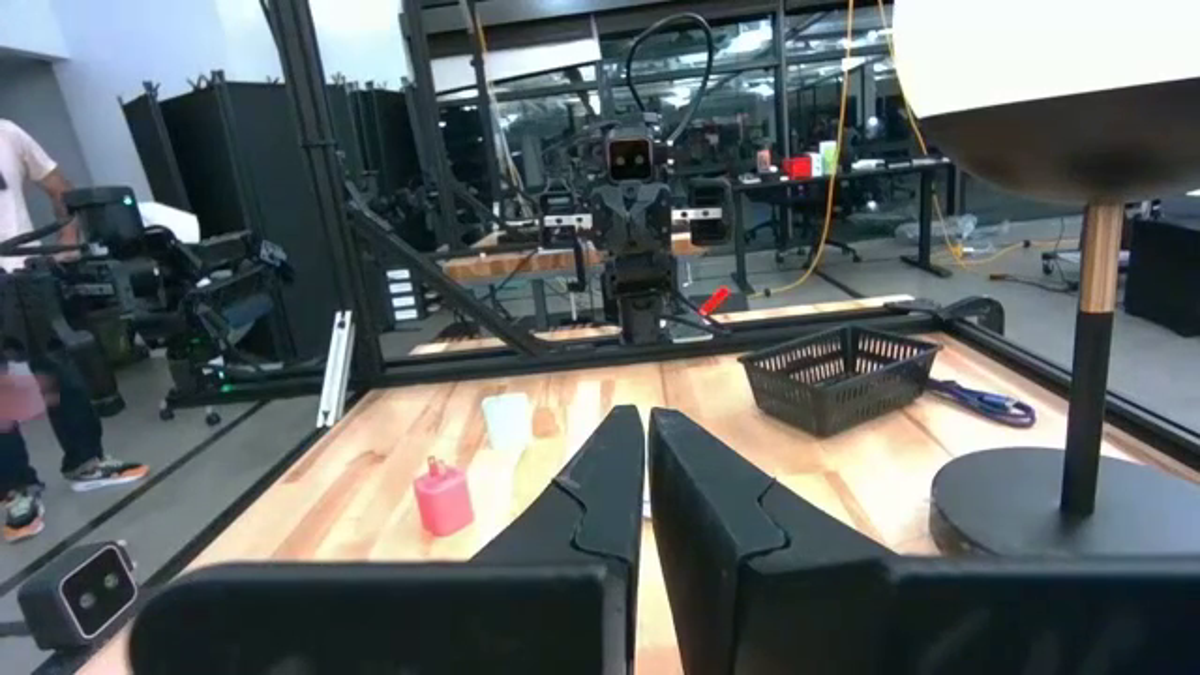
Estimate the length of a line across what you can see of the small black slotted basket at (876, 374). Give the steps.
Actual span ≈ 16.7 cm
Edge pixels: (758, 403), (938, 349)
Span in pixels = √((938 - 758)² + (403 - 349)²) = 188 px
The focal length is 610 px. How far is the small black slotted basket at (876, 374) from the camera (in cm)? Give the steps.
Depth = focal length · actual span / span in pixels = 610 · 16.7 / 188 = 54.2 cm
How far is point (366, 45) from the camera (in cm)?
379.2
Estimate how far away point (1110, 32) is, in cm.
22.9
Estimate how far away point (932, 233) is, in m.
4.72
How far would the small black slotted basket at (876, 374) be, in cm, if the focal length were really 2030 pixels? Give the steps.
Depth = focal length · actual span / span in pixels = 2030 · 16.7 / 188 = 180.3 cm
